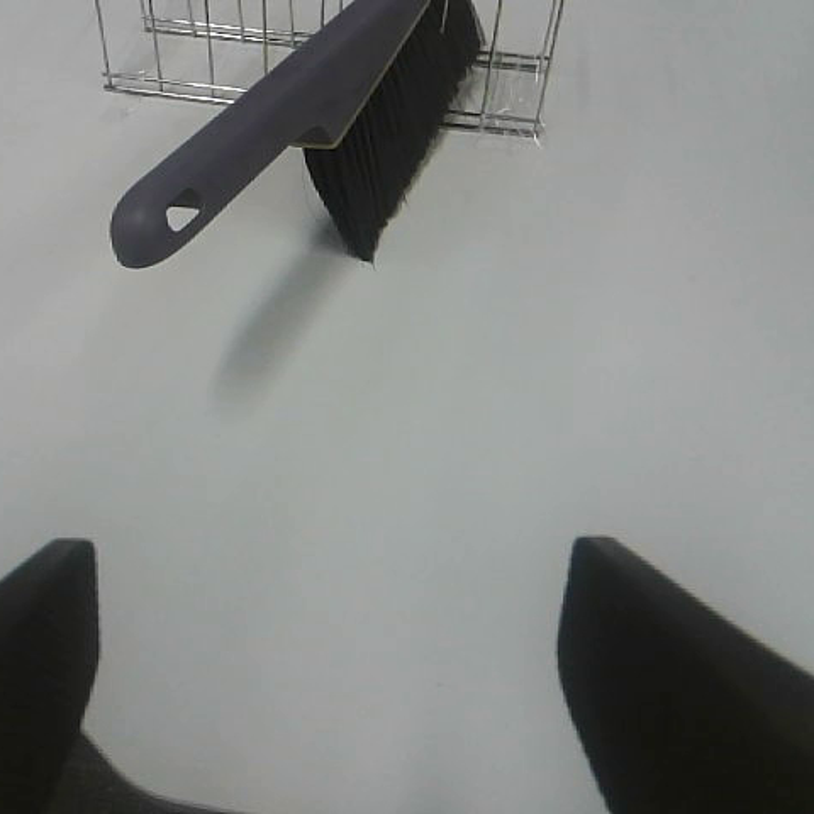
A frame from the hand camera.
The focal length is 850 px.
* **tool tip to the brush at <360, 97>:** 379 mm
